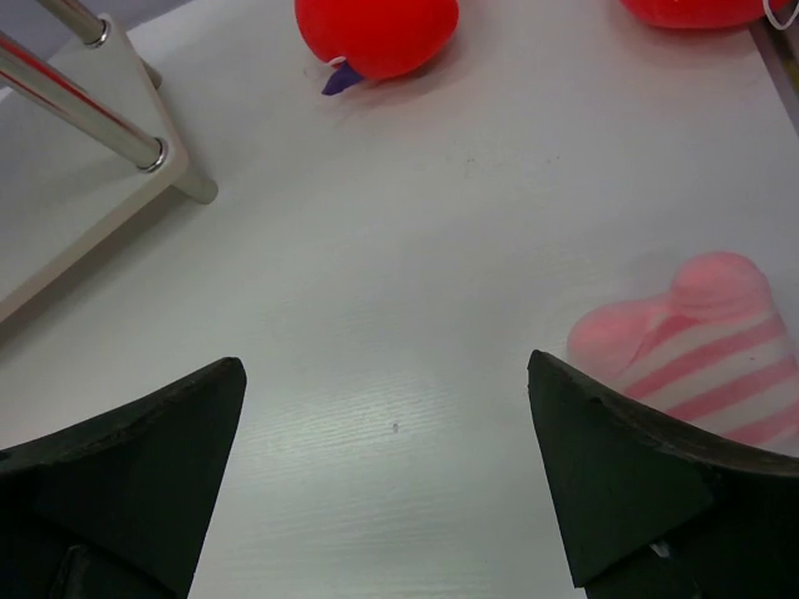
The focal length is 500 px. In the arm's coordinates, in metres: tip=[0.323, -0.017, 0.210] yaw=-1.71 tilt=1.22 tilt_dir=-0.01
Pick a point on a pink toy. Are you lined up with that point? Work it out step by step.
Pink toy: at (703, 350)
Where the gripper would land if it went straight down: (489, 419)
Gap right in the image: about 0.119 m
Gap up in the image: about 0.027 m
Image right, in the arm's axes = (cos(yaw), sin(yaw)) = (cos(-1.71), sin(-1.71)) = (-0.139, -0.990)
Image up, in the arm's axes = (-sin(yaw), cos(yaw)) = (0.990, -0.139)
Move = gap right * image right + gap up * image up = 0.119 * (-0.139, -0.990) + 0.027 * (0.990, -0.139) = (0.010, -0.122) m
New position = tip + move = (0.323, -0.017) + (0.010, -0.122) = (0.333, -0.139) m
Length of the move = sqrt(0.010^2 + (-0.122)^2) = 0.122 m
Lined up (within 0.02 m)? 0.122 >= 0.02, so no
